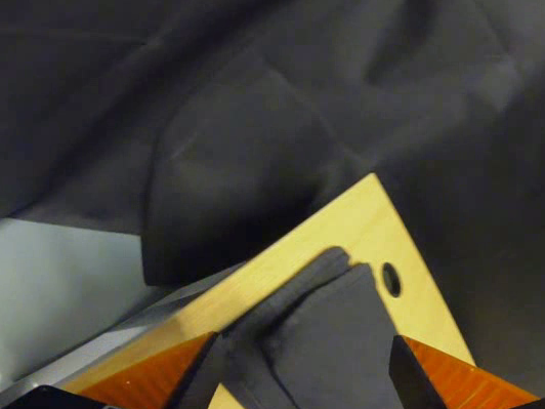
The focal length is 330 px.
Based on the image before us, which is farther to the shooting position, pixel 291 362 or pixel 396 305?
pixel 396 305

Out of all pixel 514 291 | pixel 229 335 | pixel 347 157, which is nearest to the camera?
pixel 229 335

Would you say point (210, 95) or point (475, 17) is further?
point (210, 95)

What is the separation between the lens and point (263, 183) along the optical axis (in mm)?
737

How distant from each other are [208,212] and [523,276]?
2.295 ft

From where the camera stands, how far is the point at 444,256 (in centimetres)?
59.7

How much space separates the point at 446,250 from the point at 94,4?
0.761 metres

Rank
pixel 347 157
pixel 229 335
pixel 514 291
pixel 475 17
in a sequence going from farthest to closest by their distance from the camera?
pixel 347 157 → pixel 514 291 → pixel 475 17 → pixel 229 335

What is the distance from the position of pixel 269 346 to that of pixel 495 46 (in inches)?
23.98

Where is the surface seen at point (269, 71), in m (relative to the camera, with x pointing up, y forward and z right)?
(0.301, 0.605, -0.011)

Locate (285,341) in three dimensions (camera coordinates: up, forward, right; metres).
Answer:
(-0.131, 0.254, 0.008)

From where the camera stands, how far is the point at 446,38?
451 mm

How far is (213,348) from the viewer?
0.141 m

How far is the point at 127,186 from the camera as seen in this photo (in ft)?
2.401

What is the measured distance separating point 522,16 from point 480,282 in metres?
0.590

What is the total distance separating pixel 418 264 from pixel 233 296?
45.9 cm

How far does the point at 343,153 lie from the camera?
690mm

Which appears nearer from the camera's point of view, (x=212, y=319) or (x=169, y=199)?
(x=212, y=319)

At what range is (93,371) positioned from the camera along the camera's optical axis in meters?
0.148

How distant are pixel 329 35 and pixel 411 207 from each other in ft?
1.376

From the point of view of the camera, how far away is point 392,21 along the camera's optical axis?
47.3 centimetres

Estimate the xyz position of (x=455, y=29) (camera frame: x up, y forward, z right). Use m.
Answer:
(0.353, 0.430, 0.307)

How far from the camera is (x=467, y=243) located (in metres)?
0.559
